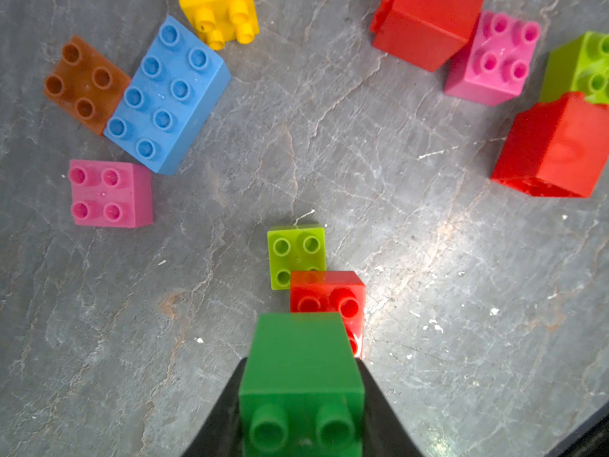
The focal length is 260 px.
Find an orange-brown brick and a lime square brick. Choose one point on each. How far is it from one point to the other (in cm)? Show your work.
Orange-brown brick: pixel (87, 84), depth ≈ 12.8 cm
Lime square brick: pixel (294, 243), depth ≈ 14.2 cm
Offset in the image plane ≈ 12.5 cm
Depth offset = 14.2 - 12.8 = 1.4 cm
Distance = √(offset in the image plane² + depth offset²) = √(12.5² + 1.4²) = 12.6 cm
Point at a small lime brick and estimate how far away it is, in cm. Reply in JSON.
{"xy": [592, 65], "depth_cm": 13.5}
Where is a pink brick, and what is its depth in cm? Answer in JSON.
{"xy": [113, 193], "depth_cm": 13.7}
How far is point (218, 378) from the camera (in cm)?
17.6
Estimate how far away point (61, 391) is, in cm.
17.4
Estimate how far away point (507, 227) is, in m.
0.167
